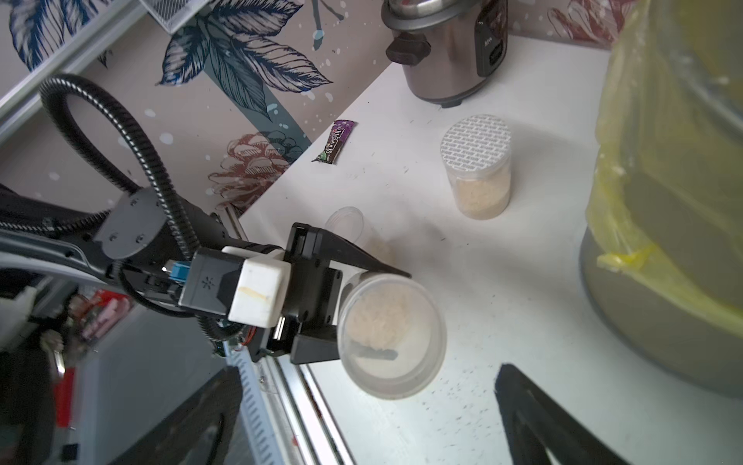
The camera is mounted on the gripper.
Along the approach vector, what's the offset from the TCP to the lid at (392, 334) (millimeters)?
32

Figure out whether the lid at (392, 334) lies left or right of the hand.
right

